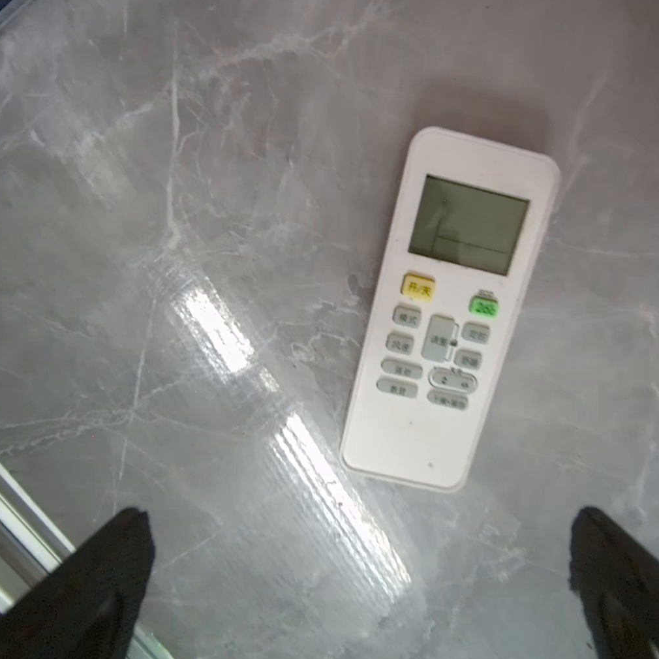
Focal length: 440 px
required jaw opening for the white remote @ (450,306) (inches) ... 2
